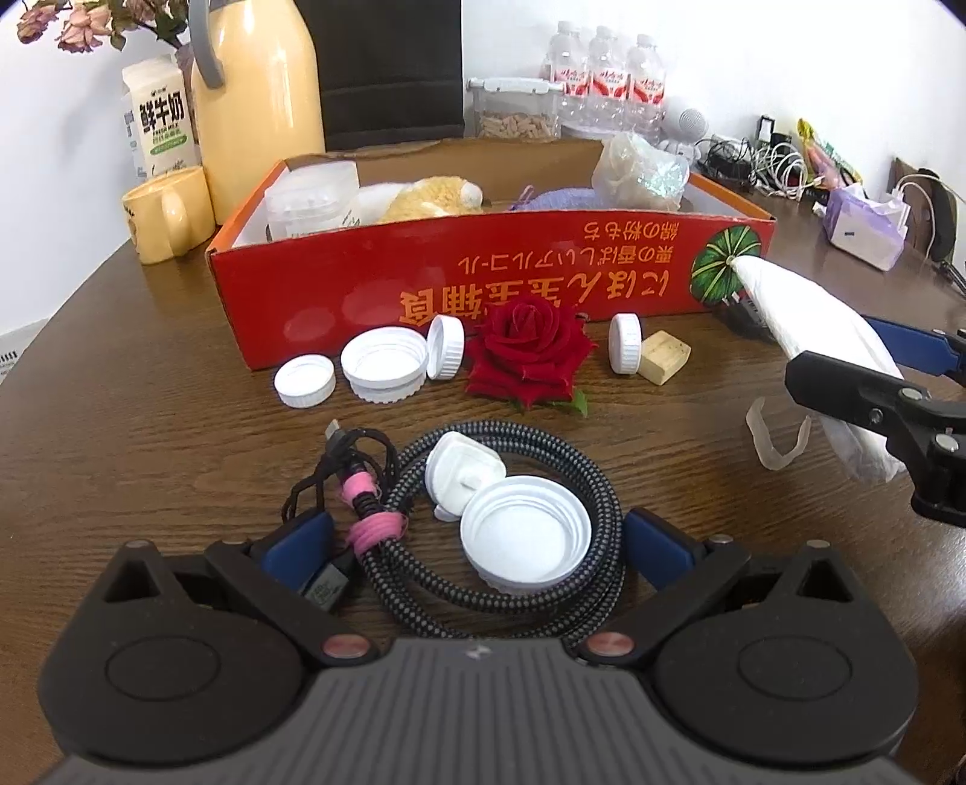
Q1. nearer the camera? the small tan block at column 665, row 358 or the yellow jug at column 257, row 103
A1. the small tan block

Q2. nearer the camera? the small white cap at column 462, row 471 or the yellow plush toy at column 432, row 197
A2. the small white cap

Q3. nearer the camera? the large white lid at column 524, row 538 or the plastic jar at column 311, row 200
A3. the large white lid

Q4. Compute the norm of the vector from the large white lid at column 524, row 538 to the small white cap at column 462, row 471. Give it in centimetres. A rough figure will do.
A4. 3 cm

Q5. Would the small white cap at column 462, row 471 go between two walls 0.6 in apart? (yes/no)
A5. no

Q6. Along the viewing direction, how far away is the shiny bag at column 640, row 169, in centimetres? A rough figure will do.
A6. 24 cm

